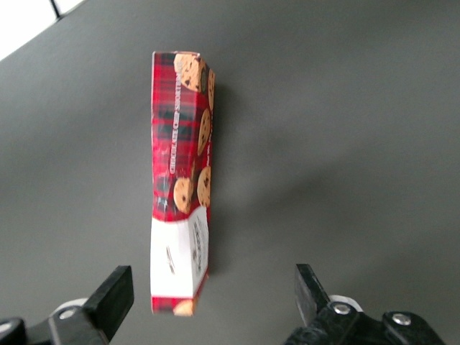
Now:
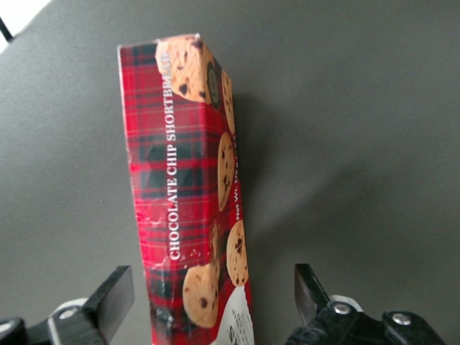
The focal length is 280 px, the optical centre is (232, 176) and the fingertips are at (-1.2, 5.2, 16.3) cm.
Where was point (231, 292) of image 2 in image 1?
[197, 206]
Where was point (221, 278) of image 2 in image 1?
[193, 195]
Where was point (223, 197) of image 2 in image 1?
[200, 146]
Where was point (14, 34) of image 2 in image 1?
[63, 14]
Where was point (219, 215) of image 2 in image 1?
[197, 157]
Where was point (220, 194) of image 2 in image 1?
[199, 144]
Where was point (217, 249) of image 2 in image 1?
[193, 176]
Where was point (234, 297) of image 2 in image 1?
[199, 211]
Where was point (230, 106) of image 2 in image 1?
[212, 92]
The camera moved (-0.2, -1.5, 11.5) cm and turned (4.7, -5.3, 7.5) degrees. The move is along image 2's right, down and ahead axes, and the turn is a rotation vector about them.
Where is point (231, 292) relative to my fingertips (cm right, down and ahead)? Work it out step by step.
In image 1: (197, 206)
Lens distortion: small
With the camera's turn undone = (197, 206) rotated by (-4.7, 5.3, -7.5) degrees = (228, 232)
Shift in y = 232 - 292 = -60 px
Pixels from centre = 232 - 176 = 56 px
Depth = (focal length × move down - pixels from centre × move ahead) / shift = (280 × (-1.5) - 56 × 11.5) / (-60) = (-420 - 644) / (-60) = -1064 / (-60) = 17.7 cm
Right of the camera = (x - centre x) × depth / focal length = (231 - 232) × 17.7 / 280 = -0.1 cm
Down from the camera = (y - centre y) × depth / focal length = (292 - 176) × 17.7 / 280 = 7.3 cm
Offset = (right, down, depth) - fingertips = (-0.1, 7.3, 17.7) - (-1.2, 5.2, 16.3) = (1.1, 2.1, 1.4) cm
If I closed now, would that point be between the fingertips? no
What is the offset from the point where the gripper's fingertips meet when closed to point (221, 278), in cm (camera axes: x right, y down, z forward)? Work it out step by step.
In image 1: (193, 195)
Lens distortion: small
With the camera's turn undone = (193, 195) rotated by (-4.7, 5.3, -7.5) degrees = (223, 221)
Shift in y = 221 - 278 = -57 px
Pixels from centre = 221 - 176 = 45 px
Depth = (focal length × move down - pixels from centre × move ahead) / shift = (280 × (-1.5) - 45 × 11.5) / (-57) = (-420 - 517.5) / (-57) = -937.5 / (-57) = 16.4 cm
Right of the camera = (x - centre x) × depth / focal length = (221 - 232) × 16.4 / 280 = -0.6 cm
Down from the camera = (y - centre y) × depth / focal length = (278 - 176) × 16.4 / 280 = 6.0 cm
Offset = (right, down, depth) - fingertips = (-0.6, 6.0, 16.4) - (-1.2, 5.2, 16.3) = (0.6, 0.8, 0.1) cm
If I closed now, would that point be between the fingertips? yes
